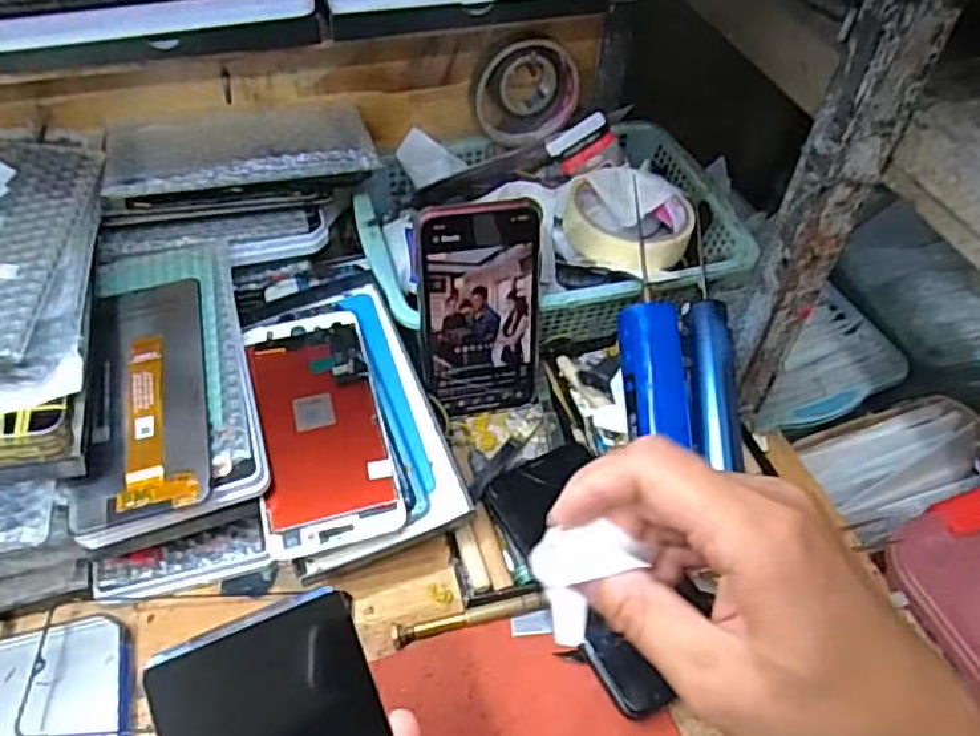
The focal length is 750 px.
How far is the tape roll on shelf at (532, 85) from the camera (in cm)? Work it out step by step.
Endpoints: (518, 37), (518, 147)
Real span ≈ 8.5 cm
Span in pixels = 147 - 37 = 110 px
Distance from the camera = focal length * real span / span in pixels = 750 * 8.5 / 110 = 58.0 cm
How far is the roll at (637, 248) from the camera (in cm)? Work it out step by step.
Endpoints: (563, 215), (689, 243)
Real span ≈ 9.2 cm
Span in pixels = sqrt((689 - 563)^2 + (243 - 215)^2) = 129 px
Distance from the camera = focal length * real span / span in pixels = 750 * 9.2 / 129 = 53.5 cm
